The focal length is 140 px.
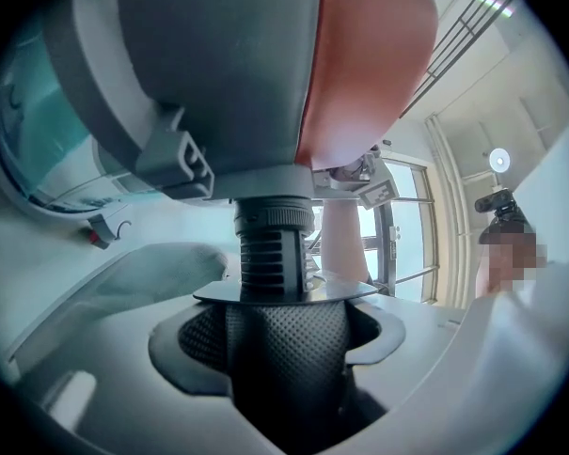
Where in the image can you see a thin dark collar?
(282,296)

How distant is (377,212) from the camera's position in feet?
8.204

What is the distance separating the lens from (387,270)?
2400 millimetres

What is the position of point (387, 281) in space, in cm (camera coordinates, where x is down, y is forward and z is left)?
(108.9, 238.5, -204.6)

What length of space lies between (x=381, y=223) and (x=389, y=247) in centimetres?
52.0

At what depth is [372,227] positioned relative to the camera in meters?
2.476

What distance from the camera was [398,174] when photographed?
262.3cm

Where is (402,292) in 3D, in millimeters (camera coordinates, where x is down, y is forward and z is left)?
(1442, 2440, -2543)

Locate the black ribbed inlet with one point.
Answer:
[274,250]

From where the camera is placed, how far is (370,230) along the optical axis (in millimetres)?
2463

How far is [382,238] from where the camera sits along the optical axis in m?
2.431

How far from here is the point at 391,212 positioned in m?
2.500

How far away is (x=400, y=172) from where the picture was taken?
2641 mm
